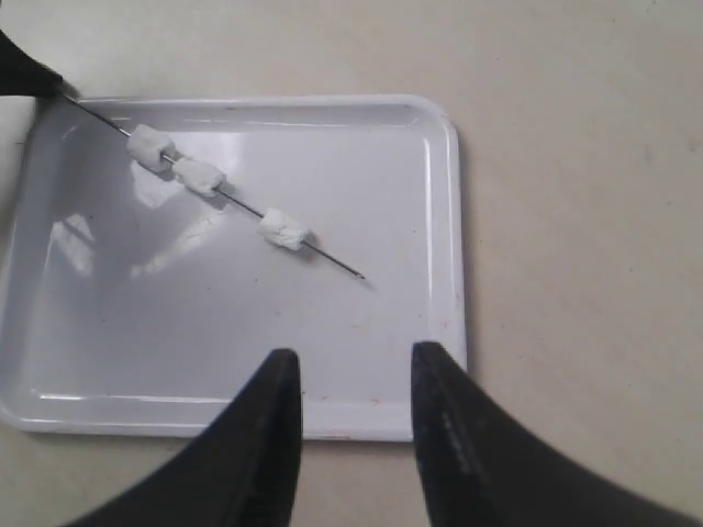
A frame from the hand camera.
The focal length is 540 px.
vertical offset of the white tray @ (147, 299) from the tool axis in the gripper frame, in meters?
0.067 down

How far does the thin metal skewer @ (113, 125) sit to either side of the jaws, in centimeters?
14.7 to the left

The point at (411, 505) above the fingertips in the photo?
no

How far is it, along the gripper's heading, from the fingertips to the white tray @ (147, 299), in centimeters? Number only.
18.2

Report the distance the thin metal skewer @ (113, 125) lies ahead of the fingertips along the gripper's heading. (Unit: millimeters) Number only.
246

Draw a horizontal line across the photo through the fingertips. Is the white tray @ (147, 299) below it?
no

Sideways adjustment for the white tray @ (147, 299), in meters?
0.116 to the left

